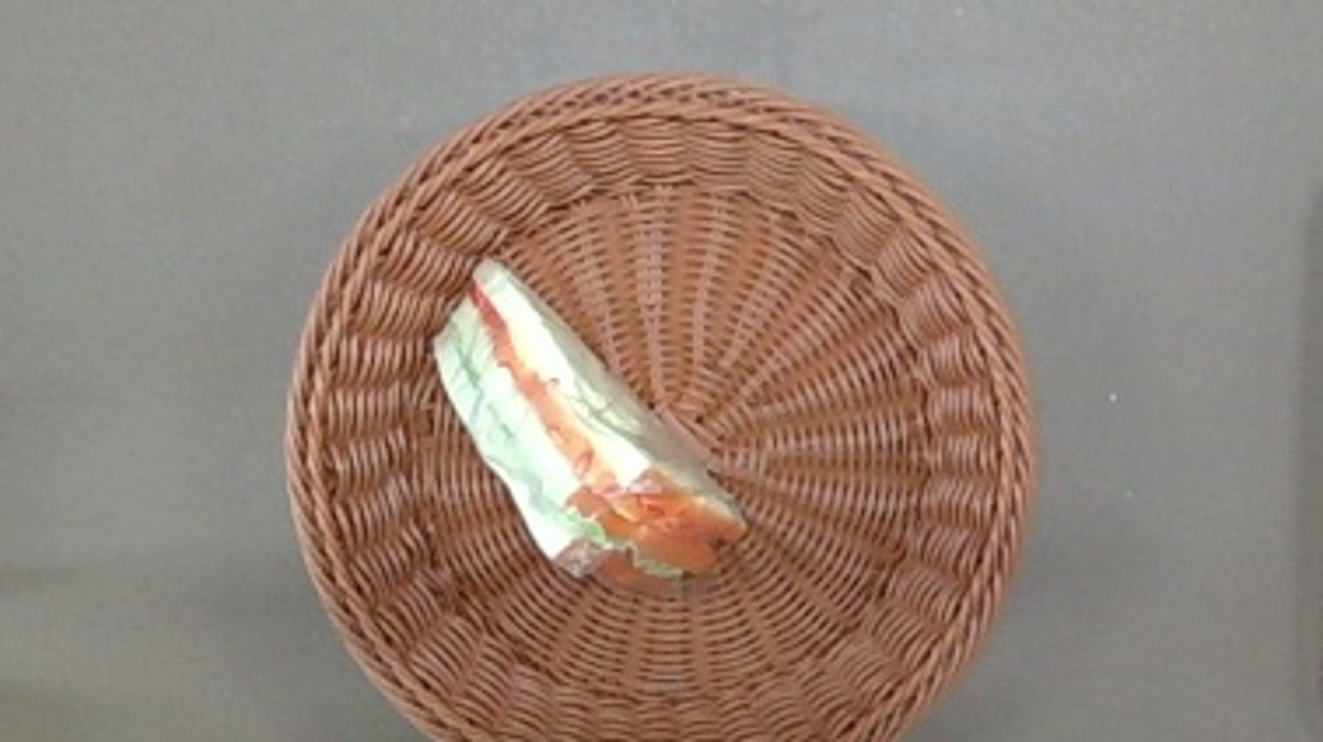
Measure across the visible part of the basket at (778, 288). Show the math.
Physical size: about 29.1 cm
Opposite edges: (288, 446), (1030, 446)
Apparent size = 1030 - 288 = 742 px
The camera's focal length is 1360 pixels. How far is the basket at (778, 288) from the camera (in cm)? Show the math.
Distance from the camera = focal length * physical size / apparent size = 1360 * 29.1 / 742 = 53.3 cm
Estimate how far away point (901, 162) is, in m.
0.515
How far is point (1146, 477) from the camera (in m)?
0.594
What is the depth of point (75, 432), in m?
0.584
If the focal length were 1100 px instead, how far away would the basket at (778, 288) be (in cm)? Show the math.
Distance from the camera = focal length * physical size / apparent size = 1100 * 29.1 / 742 = 43.1 cm
